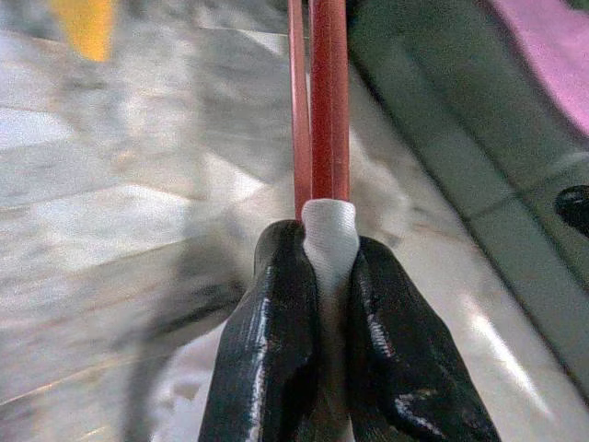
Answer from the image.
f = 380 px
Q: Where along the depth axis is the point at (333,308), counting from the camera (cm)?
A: 7cm
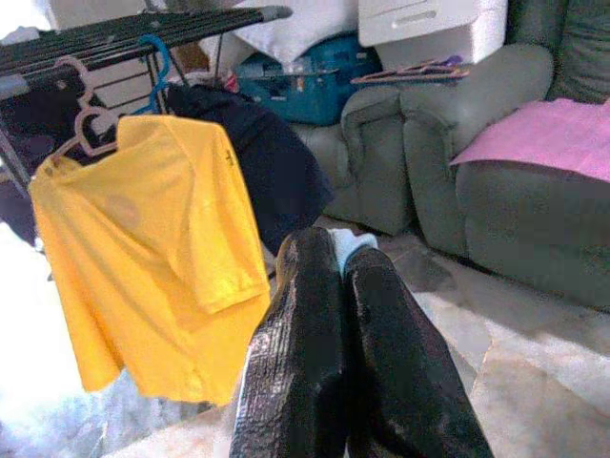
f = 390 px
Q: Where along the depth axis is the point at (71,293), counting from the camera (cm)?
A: 74cm
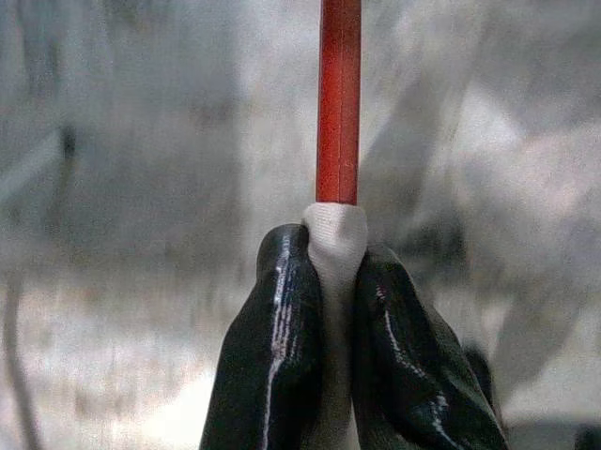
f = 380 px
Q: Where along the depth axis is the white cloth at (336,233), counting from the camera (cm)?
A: 8cm
